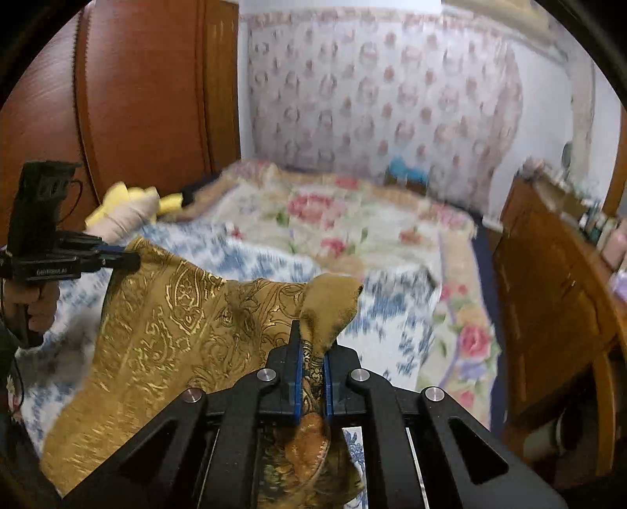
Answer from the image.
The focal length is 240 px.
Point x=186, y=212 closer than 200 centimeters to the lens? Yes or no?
Yes

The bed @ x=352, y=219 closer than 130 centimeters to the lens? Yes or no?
Yes

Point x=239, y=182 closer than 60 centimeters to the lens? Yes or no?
No

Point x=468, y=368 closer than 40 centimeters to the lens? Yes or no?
No

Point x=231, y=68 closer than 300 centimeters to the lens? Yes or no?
Yes

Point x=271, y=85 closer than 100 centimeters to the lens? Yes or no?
No

